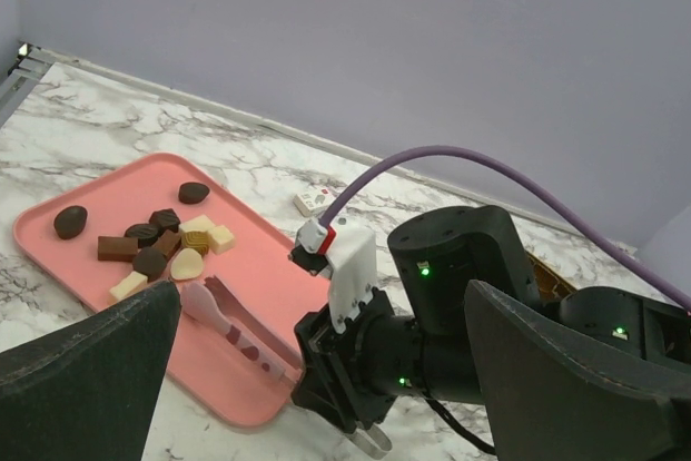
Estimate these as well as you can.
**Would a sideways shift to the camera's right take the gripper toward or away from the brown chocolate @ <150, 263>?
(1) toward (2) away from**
2

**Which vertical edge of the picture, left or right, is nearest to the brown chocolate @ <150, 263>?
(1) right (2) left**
2

